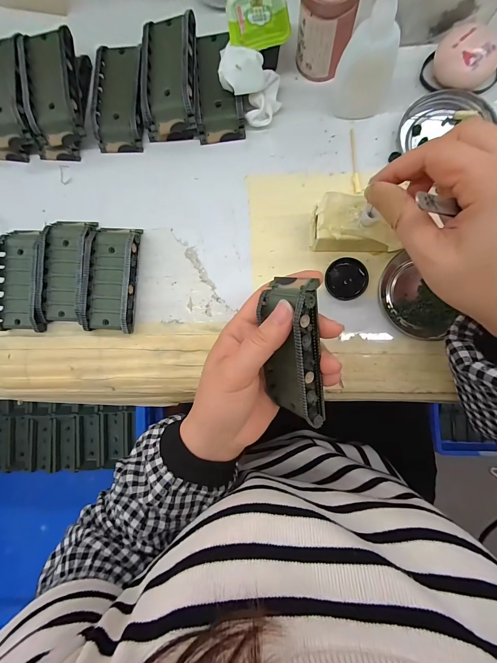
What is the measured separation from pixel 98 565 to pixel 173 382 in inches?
6.10

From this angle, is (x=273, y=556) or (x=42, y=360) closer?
(x=273, y=556)

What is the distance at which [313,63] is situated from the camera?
257mm

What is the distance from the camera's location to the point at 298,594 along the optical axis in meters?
0.157

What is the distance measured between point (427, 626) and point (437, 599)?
0.051 feet

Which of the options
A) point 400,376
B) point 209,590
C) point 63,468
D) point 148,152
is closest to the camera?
point 209,590

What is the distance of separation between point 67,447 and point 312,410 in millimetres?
512

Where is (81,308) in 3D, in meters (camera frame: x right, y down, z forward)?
(-0.150, -0.021, 0.265)

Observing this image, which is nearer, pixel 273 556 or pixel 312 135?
pixel 273 556

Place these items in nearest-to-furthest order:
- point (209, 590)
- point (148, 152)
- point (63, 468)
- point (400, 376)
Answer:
point (209, 590)
point (400, 376)
point (148, 152)
point (63, 468)

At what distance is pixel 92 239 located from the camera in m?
0.269

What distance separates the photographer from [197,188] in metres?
0.280

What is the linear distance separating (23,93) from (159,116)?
0.121 m

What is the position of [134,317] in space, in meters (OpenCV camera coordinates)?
(-0.107, -0.013, 0.278)

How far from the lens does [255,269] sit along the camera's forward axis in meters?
0.270

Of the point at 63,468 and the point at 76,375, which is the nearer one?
the point at 76,375

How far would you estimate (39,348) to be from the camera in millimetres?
277

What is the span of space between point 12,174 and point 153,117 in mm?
157

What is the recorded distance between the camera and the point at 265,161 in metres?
0.273

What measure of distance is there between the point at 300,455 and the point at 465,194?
27.0 centimetres

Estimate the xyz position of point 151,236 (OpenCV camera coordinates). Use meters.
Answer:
(-0.092, -0.090, 0.283)

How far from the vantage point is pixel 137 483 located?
23.7 cm

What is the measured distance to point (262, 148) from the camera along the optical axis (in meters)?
0.274
